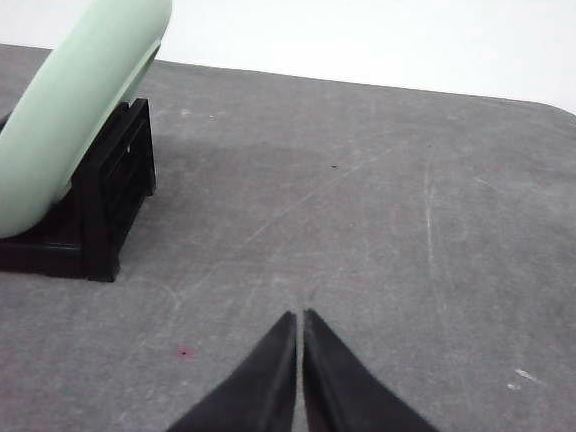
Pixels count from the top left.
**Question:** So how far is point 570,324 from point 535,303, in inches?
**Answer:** 0.9

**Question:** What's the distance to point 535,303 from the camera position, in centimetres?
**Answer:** 31.0

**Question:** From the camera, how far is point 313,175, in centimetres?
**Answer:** 43.4

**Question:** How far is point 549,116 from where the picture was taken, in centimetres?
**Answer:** 65.3

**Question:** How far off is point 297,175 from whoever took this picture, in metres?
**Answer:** 0.431

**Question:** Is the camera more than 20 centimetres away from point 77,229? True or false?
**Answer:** True.

